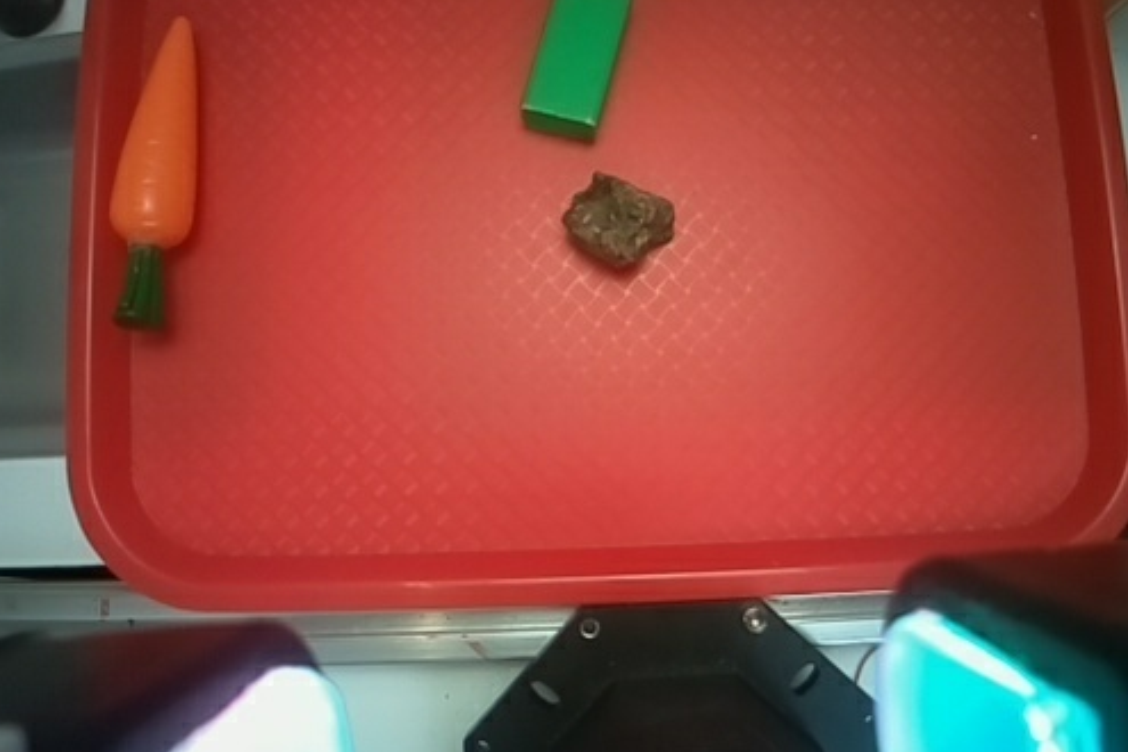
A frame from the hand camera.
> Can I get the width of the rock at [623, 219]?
3.6 cm
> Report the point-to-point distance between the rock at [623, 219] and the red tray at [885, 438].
12.0 cm
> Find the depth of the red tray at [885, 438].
26.6 cm
